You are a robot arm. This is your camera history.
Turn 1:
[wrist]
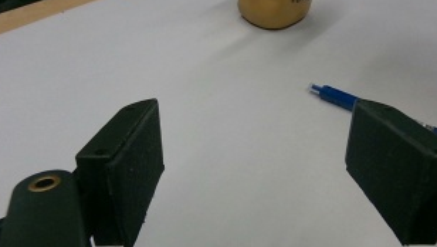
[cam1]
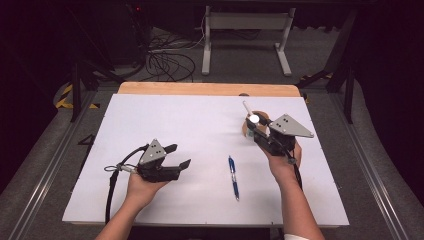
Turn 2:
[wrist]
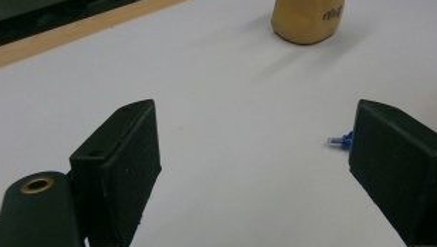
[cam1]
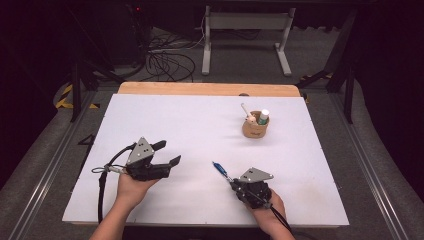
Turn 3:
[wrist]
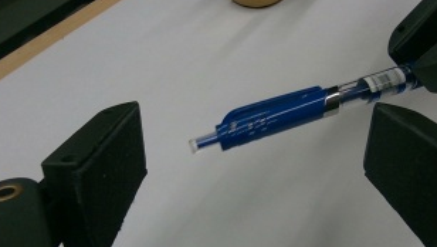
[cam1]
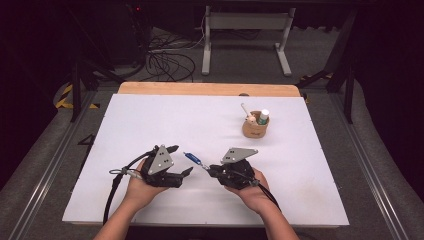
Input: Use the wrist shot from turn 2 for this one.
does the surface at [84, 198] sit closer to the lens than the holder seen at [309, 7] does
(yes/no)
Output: yes
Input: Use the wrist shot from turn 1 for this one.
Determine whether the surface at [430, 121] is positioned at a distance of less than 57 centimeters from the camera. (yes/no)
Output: yes
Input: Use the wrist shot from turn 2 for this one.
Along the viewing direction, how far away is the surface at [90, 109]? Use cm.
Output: 28.0
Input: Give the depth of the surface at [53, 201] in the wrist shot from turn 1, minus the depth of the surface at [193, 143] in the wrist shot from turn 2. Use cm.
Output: -17.6
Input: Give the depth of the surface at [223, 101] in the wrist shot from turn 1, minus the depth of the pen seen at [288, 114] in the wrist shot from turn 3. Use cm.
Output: 13.7
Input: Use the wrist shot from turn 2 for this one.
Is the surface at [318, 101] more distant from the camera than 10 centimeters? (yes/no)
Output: yes
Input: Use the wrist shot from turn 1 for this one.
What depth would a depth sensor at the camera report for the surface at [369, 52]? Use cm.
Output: 30.3
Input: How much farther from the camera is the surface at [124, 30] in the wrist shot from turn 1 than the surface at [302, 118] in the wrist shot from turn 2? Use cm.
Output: 7.3
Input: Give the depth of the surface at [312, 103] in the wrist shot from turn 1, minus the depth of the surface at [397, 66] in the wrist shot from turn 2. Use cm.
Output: -6.8
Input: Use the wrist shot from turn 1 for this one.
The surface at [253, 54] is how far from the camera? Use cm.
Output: 30.0
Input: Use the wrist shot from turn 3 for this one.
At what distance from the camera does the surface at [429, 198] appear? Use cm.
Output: 7.7
